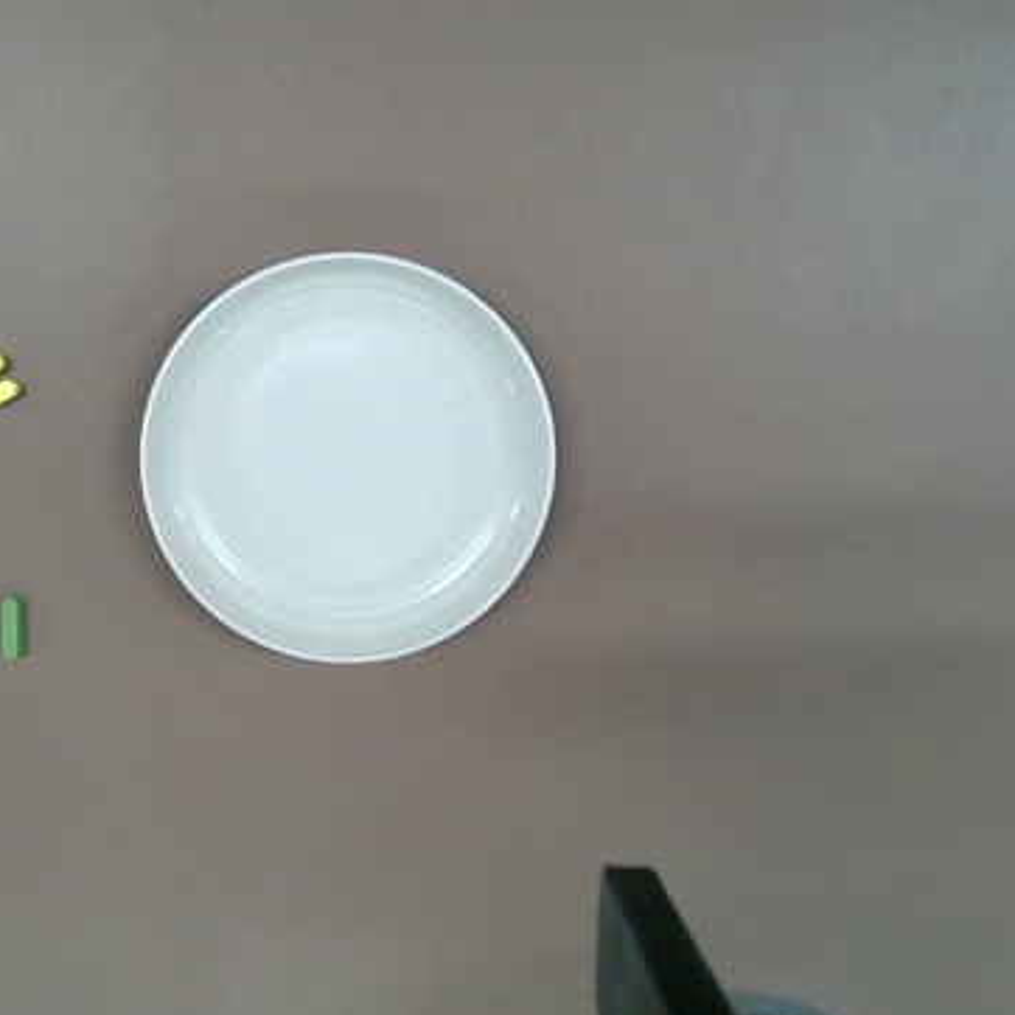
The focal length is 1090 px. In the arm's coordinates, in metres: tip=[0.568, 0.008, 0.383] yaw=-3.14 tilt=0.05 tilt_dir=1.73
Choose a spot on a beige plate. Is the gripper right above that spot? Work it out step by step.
Beige plate: at (351, 455)
Spot straight below the gripper: (325, 489)
Offset right in the picture ≈ 0.014 m
Offset up in the picture ≈ 0.016 m
Picture right, in the arm's axes = (cos(yaw), sin(yaw)) = (cos(-3.14), sin(-3.14)) = (-1.000, -0.002)
Picture up, in the arm's axes = (-sin(yaw), cos(yaw)) = (0.002, -1.000)
Move = offset right × picture right + offset up × picture up = 0.014 × (-1.000, -0.002) + 0.016 × (0.002, -1.000) = (-0.014, -0.016) m
Goal = tip + move = (0.568, 0.008) + (-0.014, -0.016) = (0.554, -0.008) m
Length of the move = √((-0.014)² + (-0.016)²) = 0.021 m
Lined up (within 0.02 m)? 0.021 ≥ 0.02, so no
